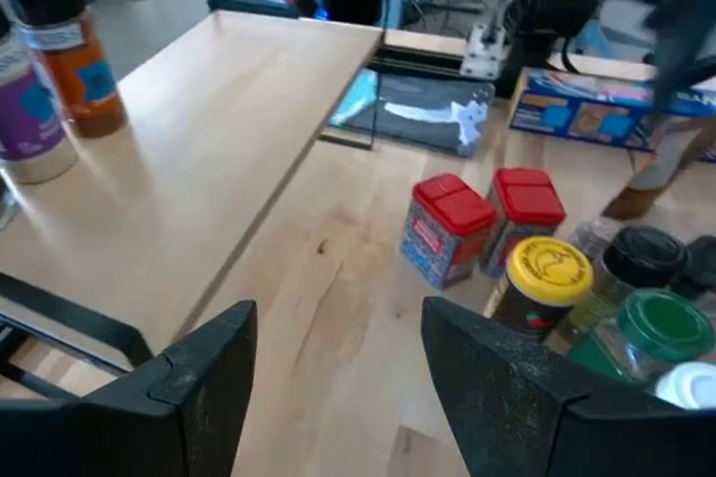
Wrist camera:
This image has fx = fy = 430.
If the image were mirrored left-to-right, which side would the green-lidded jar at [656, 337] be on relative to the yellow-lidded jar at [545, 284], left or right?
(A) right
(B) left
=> (B) left
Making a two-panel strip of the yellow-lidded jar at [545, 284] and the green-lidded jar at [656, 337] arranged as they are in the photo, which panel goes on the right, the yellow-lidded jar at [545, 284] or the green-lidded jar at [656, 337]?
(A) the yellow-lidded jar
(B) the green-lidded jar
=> (B) the green-lidded jar
